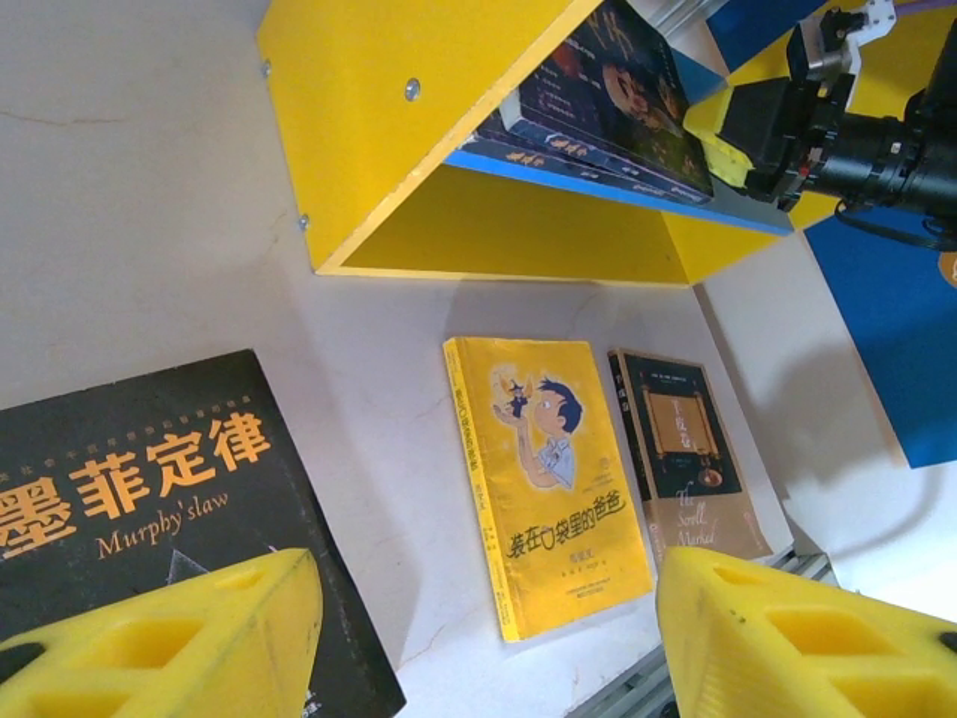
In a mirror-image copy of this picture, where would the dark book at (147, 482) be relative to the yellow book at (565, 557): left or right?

Right

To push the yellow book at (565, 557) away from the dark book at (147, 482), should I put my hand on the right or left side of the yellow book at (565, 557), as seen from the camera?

Left

